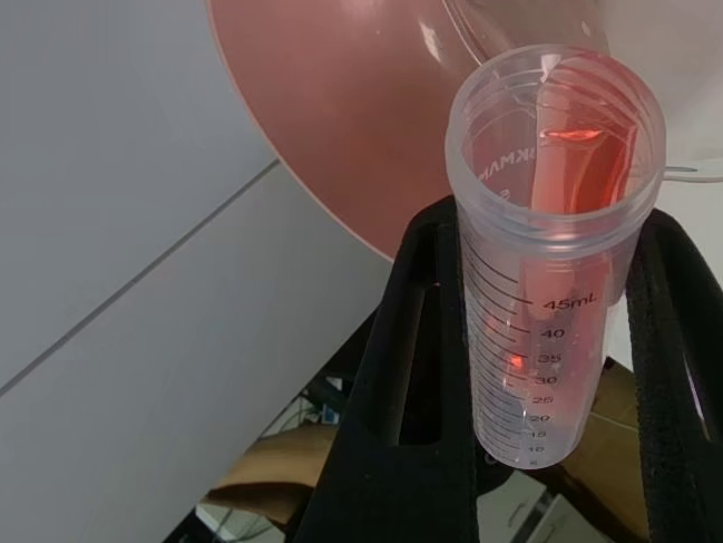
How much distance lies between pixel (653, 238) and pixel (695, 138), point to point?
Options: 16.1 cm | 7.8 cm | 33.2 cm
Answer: 16.1 cm
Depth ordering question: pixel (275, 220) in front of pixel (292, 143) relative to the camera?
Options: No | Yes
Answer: No
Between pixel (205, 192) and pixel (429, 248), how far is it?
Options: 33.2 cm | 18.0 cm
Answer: 33.2 cm
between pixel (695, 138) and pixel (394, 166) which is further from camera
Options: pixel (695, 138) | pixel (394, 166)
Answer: pixel (394, 166)
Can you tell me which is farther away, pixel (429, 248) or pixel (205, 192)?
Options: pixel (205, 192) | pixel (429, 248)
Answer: pixel (205, 192)
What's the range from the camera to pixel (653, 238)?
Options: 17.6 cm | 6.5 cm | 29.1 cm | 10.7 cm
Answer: 10.7 cm
